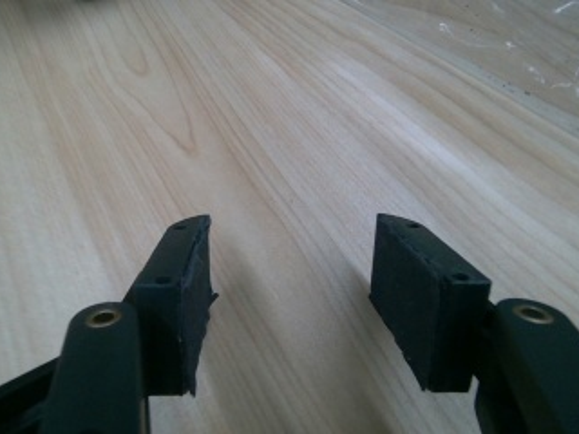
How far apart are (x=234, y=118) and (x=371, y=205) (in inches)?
2.35

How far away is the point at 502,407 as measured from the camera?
65 mm

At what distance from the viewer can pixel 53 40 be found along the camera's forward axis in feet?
0.55

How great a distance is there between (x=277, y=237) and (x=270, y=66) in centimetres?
7.8

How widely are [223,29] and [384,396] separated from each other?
0.16m

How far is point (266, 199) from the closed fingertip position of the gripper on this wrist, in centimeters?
2.0

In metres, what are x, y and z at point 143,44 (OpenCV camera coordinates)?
(-0.064, -0.076, 0.167)

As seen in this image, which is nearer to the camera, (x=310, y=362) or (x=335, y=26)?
(x=310, y=362)

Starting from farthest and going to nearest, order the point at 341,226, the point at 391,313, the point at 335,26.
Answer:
the point at 335,26
the point at 341,226
the point at 391,313

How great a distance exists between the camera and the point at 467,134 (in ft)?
0.46

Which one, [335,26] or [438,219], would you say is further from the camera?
[335,26]

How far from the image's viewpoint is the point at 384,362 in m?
0.10

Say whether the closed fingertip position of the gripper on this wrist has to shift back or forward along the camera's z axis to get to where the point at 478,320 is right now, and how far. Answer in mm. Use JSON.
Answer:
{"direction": "back", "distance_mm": 45}

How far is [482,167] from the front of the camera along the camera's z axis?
13.4 cm

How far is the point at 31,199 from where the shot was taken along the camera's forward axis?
12.5 centimetres

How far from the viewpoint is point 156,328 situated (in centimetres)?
6.5

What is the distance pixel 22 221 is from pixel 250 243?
0.07 m

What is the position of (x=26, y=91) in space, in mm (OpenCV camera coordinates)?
(-108, -52, 152)

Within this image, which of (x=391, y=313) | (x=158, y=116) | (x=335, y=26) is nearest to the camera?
(x=391, y=313)

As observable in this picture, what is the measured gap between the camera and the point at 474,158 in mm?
135

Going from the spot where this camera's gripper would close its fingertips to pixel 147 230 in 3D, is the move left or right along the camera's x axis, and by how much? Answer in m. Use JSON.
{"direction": "left", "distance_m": 0.044}

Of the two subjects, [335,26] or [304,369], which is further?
[335,26]

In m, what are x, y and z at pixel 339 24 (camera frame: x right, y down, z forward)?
(0.021, -0.083, 0.172)

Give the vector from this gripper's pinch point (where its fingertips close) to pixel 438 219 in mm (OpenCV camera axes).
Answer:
(45, -6, 11)

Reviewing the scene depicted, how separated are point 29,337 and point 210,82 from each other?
0.11 m

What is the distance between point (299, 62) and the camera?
0.525 feet

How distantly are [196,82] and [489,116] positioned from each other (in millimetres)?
110
